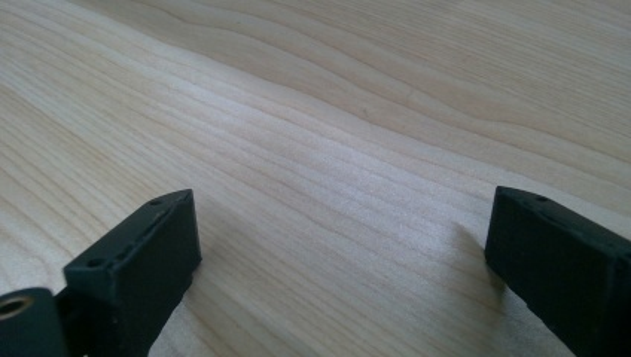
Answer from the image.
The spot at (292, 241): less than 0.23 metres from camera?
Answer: yes
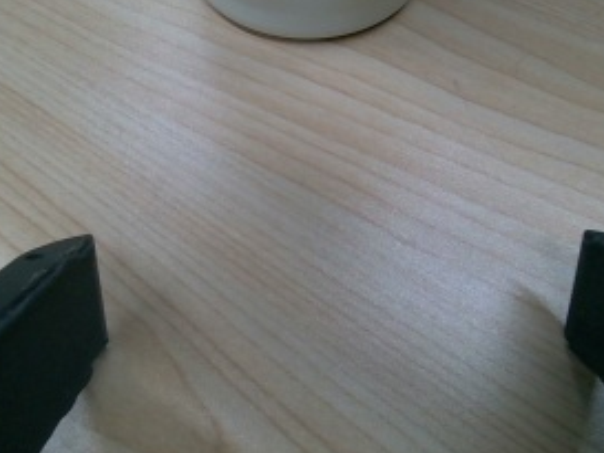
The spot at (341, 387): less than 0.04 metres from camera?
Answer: no
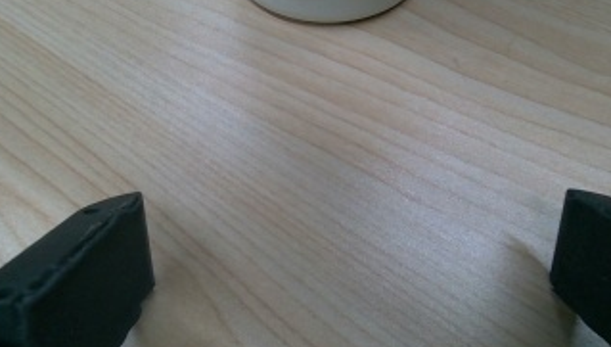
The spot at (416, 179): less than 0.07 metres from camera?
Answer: no
